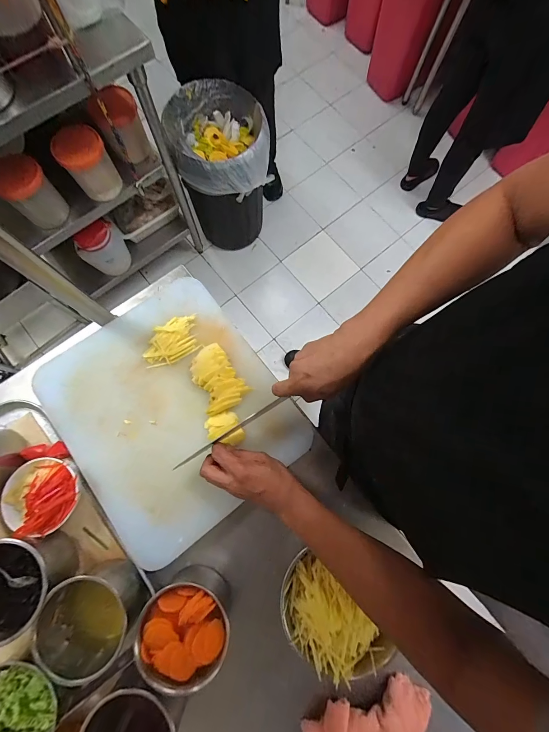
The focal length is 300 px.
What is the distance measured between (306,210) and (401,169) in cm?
66.9

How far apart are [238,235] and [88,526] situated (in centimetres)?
145.4

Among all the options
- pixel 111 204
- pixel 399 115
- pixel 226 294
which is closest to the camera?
pixel 111 204

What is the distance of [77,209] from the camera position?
104.0 cm

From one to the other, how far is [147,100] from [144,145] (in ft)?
0.712

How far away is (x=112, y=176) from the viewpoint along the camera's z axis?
101.6 centimetres

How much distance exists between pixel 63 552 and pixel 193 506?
207 millimetres

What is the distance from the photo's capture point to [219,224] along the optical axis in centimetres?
151.3

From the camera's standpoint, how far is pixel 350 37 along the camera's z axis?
6.174 ft

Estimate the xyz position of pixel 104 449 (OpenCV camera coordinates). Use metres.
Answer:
(-0.284, 0.139, 0.503)

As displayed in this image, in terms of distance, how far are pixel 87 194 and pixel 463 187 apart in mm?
1841

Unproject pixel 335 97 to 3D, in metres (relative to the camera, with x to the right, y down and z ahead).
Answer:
(0.382, -1.689, 1.898)

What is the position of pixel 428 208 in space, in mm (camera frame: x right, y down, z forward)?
(861, -881, 1684)

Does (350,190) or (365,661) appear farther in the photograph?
(350,190)

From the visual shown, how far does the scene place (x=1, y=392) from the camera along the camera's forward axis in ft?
1.782

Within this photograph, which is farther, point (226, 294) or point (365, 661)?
point (226, 294)

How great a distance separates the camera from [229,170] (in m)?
1.065

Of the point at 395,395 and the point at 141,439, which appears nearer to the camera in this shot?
the point at 395,395

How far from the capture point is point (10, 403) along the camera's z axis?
21.01 inches

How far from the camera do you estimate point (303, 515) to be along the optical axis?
1.349ft

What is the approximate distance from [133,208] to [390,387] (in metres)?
1.307

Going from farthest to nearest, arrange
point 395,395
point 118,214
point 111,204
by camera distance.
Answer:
1. point 118,214
2. point 111,204
3. point 395,395

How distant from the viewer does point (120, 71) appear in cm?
79.0
